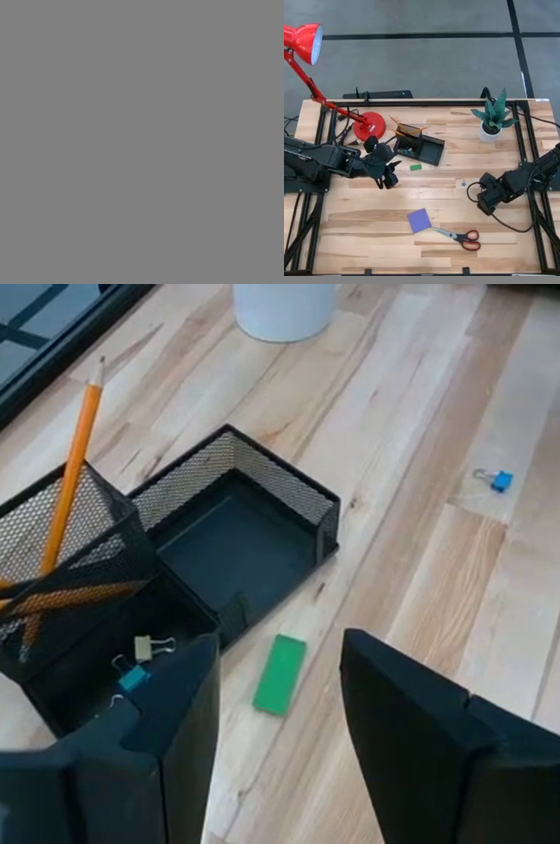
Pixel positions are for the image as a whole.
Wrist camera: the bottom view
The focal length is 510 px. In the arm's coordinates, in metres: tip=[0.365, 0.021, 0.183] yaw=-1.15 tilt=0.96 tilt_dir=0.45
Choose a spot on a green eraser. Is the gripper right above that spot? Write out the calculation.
Green eraser: pixel (280, 673)
Where the gripper would land: (271, 809)
Error right in the picture ~ 0.008 m
Error up in the picture ~ 0.071 m
Picture right, in the arm's axes = (cos(yaw), sin(yaw)) = (cos(-1.15), sin(-1.15)) = (0.408, -0.913)
Picture up, in the arm's axes = (-sin(yaw), cos(yaw)) = (0.913, 0.408)
Move = error right * picture right + error up * picture up = 0.008 * (0.408, -0.913) + 0.071 * (0.913, 0.408) = (0.068, 0.022) m
New position = tip + move = (0.365, 0.021) + (0.068, 0.022) = (0.433, 0.043) m
Length of the move = sqrt(0.068**2 + 0.022**2) = 0.071 m
Lined up (within 0.02 m)? 0.071 >= 0.02, so no
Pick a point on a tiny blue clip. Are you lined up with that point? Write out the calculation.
Tiny blue clip: pixel (493, 479)
Where the gripper would land: (271, 809)
Error right in the picture ~ 0.168 m
Error up in the picture ~ 0.213 m
Picture right, in the arm's axes = (cos(yaw), sin(yaw)) = (cos(-1.15), sin(-1.15)) = (0.408, -0.913)
Picture up, in the arm's axes = (-sin(yaw), cos(yaw)) = (0.913, 0.408)
Move = error right * picture right + error up * picture up = 0.168 * (0.408, -0.913) + 0.213 * (0.913, 0.408) = (0.263, -0.066) m
New position = tip + move = (0.365, 0.021) + (0.263, -0.066) = (0.628, -0.045) m
Length of the move = sqrt(0.263**2 + (-0.066)**2) = 0.271 m
Lined up (within 0.02 m)? 0.271 >= 0.02, so no
